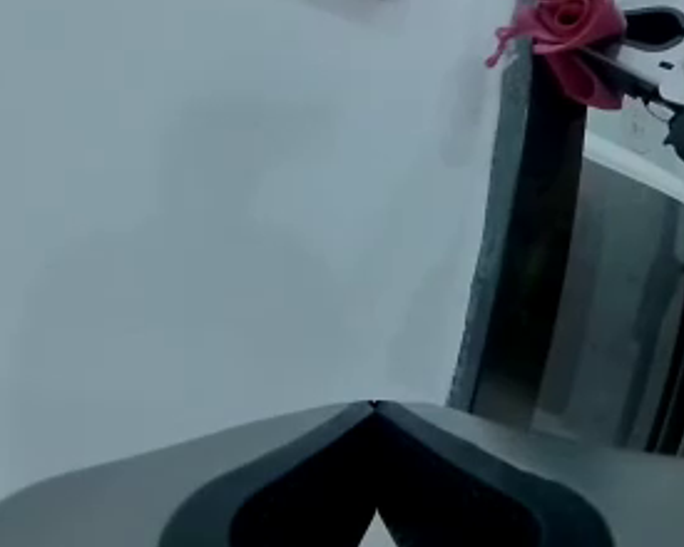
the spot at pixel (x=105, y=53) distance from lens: 19.8 centimeters.
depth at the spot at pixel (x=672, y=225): 69.2 centimeters.
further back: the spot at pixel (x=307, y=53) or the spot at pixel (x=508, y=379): The spot at pixel (x=508, y=379).
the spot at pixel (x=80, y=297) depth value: 22.4 centimeters.
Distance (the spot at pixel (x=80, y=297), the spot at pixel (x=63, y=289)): 1.2 centimeters.
